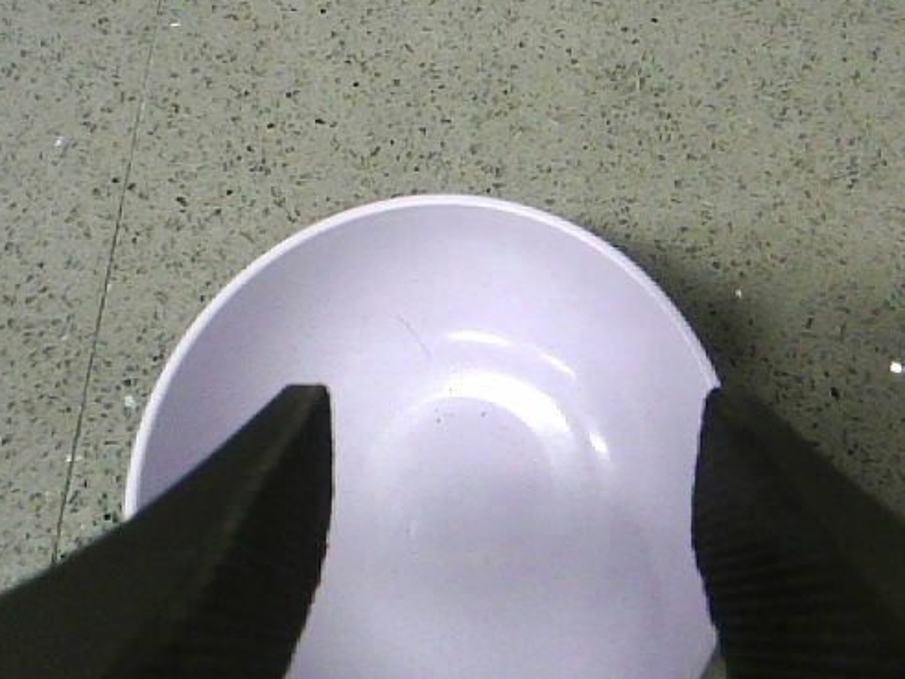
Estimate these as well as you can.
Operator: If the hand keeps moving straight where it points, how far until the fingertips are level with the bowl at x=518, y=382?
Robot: 113 millimetres ahead.
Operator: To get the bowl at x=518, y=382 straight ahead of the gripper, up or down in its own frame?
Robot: You'd move down.
